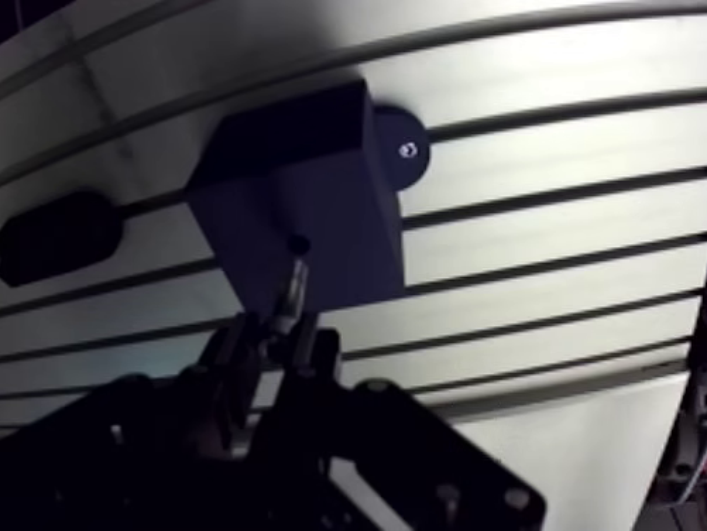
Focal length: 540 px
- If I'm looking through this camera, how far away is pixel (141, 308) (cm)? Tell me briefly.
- About 35.2cm from the camera.
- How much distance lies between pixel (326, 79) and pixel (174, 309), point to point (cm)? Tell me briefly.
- Approximately 19.1cm.
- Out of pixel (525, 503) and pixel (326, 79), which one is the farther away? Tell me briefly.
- Looks like pixel (326, 79).
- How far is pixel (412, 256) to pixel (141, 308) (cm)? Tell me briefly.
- Approximately 18.8cm.
